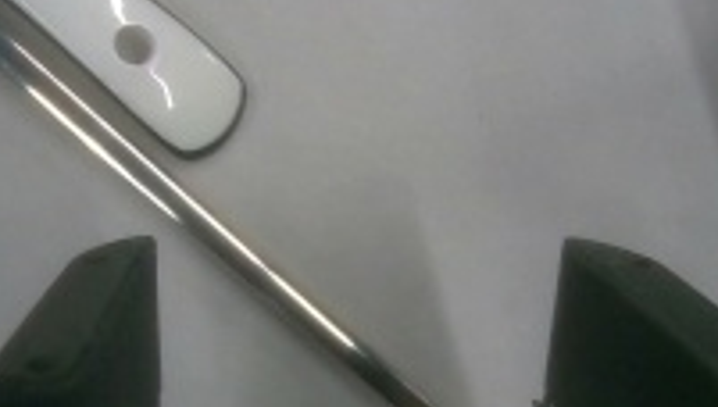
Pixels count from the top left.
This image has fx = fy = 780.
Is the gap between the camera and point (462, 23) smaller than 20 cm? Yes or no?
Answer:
Yes
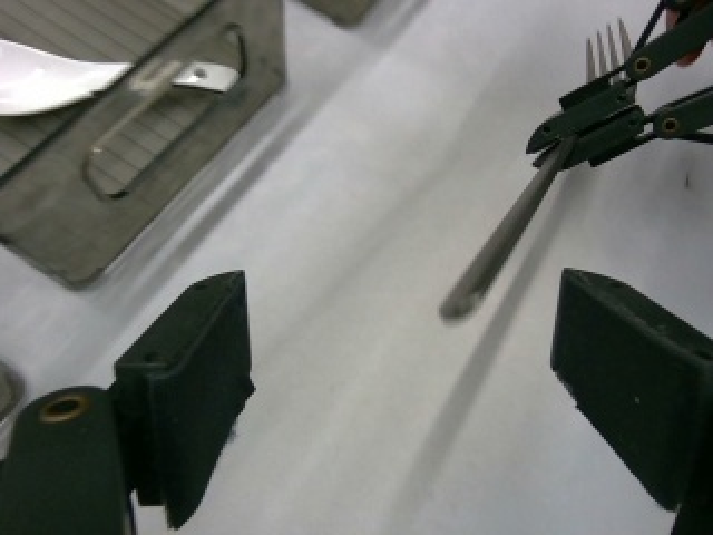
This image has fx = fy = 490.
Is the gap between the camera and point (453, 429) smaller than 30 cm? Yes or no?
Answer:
Yes
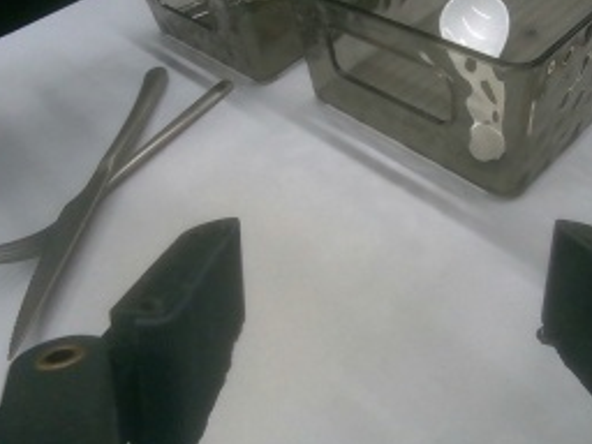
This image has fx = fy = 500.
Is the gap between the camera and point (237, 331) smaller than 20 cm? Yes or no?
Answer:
Yes
